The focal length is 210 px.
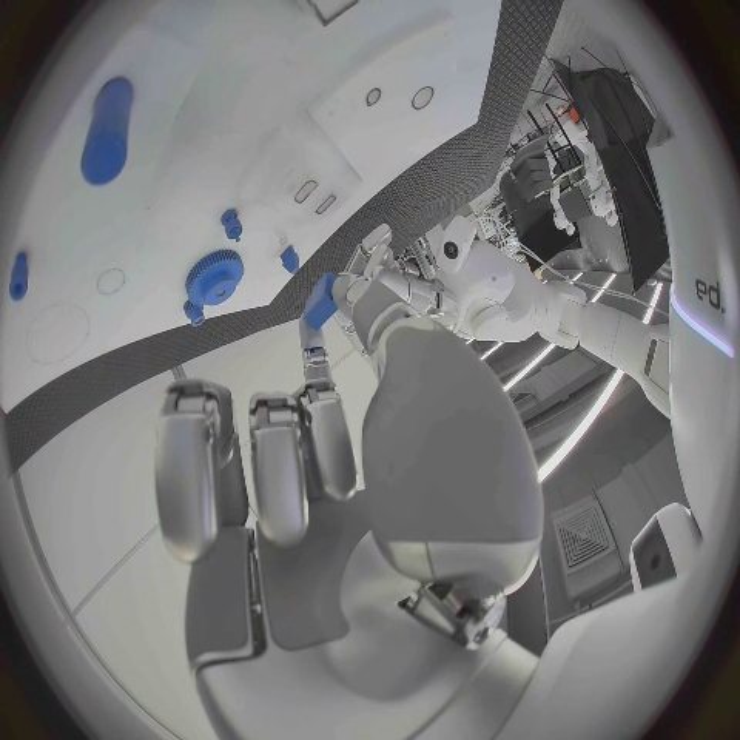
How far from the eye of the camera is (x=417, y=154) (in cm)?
19.5

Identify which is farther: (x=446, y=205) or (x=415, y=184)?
(x=446, y=205)

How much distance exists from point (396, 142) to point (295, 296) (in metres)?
0.32

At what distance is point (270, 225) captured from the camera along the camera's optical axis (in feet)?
0.60

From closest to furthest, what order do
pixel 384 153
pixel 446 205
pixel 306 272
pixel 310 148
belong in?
pixel 310 148, pixel 384 153, pixel 306 272, pixel 446 205

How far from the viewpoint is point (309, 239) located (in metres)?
0.25

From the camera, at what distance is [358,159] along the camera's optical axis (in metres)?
0.16

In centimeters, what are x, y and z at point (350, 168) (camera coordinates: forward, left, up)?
(16.9, 1.1, 16.0)

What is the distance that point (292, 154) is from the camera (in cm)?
12.2

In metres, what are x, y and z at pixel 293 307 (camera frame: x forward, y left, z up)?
(0.473, 0.162, 0.121)

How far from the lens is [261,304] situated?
0.33 meters

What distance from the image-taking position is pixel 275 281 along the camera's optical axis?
29.6 centimetres

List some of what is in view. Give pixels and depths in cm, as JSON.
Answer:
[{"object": "blue gear", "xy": [213, 276], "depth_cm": 16.5}]

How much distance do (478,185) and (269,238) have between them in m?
0.51

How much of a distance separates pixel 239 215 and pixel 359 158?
0.387ft

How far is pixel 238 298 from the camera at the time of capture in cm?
25.9

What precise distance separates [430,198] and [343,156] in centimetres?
28.7

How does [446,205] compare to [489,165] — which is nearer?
[489,165]
